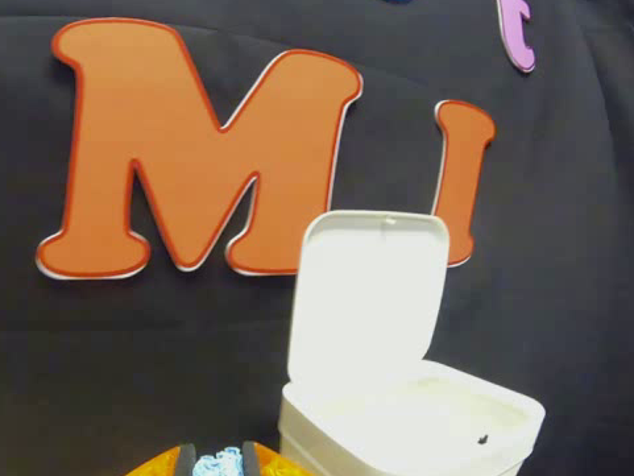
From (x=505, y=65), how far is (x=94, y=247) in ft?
2.561

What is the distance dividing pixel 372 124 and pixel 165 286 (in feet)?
1.124

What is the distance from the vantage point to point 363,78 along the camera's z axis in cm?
50.9

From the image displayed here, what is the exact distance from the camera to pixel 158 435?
0.471 m

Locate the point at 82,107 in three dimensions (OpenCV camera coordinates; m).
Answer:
(-0.211, -0.145, 0.334)

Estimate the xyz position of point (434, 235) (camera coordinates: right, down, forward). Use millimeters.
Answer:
(127, -5, 443)

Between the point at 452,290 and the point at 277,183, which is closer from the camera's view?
the point at 277,183

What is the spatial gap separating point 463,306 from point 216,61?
57.5 centimetres

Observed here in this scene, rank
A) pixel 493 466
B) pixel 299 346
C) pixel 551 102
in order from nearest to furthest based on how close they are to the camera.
pixel 493 466 < pixel 299 346 < pixel 551 102

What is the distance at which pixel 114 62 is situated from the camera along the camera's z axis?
340 millimetres

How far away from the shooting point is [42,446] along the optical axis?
384 mm

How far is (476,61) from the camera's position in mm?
643

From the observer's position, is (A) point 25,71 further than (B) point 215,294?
No

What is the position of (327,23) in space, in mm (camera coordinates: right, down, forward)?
(29, -305, 471)

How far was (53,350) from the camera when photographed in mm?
371

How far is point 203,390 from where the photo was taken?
1.596ft

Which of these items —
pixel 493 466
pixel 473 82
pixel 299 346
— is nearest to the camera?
pixel 493 466

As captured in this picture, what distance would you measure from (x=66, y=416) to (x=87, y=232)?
0.861ft

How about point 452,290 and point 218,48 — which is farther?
point 452,290

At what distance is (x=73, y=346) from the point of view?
1.254 ft

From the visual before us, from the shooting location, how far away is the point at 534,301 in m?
0.830

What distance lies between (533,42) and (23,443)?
1204mm

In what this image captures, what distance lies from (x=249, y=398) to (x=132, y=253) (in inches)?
11.11
